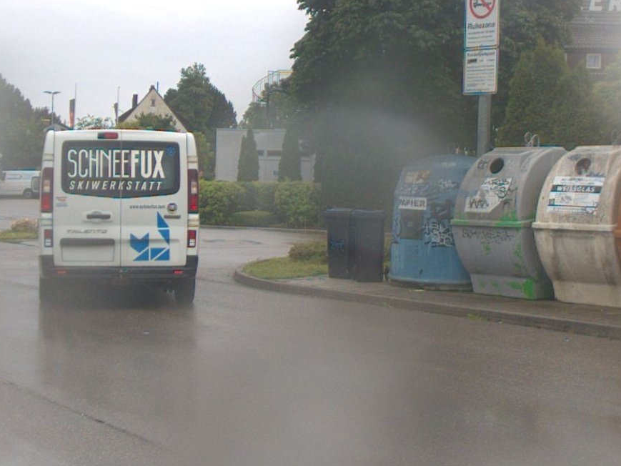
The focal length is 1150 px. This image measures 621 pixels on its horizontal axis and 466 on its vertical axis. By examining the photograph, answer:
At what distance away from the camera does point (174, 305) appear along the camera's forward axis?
13234 millimetres

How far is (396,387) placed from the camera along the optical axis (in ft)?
27.9

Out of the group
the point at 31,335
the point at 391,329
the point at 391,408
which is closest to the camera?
the point at 391,408

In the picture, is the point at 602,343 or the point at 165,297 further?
the point at 165,297

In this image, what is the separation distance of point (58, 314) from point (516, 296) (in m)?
5.25

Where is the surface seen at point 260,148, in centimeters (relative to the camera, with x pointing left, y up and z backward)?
(260, 419, -6005)

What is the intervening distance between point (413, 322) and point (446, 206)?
8.49 feet

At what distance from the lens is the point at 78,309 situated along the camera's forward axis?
41.4 feet

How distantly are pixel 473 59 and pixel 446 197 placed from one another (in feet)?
8.63

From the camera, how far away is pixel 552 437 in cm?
1292

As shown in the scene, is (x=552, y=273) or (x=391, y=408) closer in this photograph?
(x=391, y=408)

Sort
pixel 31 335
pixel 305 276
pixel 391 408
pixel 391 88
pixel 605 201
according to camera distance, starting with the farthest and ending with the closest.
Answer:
pixel 391 88
pixel 305 276
pixel 605 201
pixel 31 335
pixel 391 408

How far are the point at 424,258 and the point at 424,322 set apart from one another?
2.63 m

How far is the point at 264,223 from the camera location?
148 ft

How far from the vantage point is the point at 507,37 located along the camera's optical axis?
1546 cm

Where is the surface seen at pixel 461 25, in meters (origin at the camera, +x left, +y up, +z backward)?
(-2.45, 3.22, -18.89)

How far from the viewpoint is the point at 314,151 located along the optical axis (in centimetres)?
4881

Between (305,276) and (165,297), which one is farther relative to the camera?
(305,276)

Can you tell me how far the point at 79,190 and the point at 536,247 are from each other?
16.9 ft

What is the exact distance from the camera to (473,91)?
16.2 m

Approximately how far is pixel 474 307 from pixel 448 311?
1.21 feet

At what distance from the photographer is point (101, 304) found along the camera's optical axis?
12716 mm

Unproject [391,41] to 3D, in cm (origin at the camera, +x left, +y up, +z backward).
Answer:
(-122, 275, -1745)
